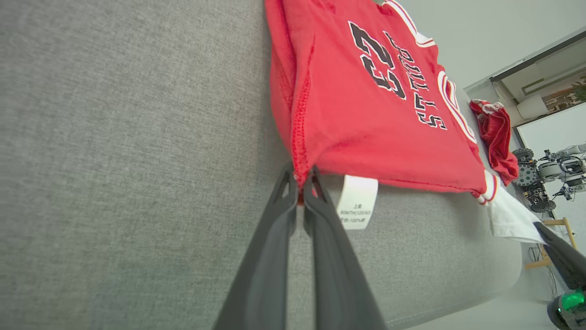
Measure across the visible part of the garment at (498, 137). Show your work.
Physical span ~ 18.6 cm
Endpoints: (486, 101), (513, 180)
Span in pixels = sqrt((513 - 486)**2 + (180 - 101)**2) = 83 px
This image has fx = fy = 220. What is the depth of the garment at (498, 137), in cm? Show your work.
Depth = focal length * physical span / span in pixels = 220 * 18.6 / 83 = 49.3 cm
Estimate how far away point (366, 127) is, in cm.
18.3
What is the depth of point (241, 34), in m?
0.17
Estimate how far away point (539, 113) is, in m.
3.08
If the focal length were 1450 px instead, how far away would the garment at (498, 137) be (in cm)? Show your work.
Depth = focal length * physical span / span in pixels = 1450 * 18.6 / 83 = 324.9 cm
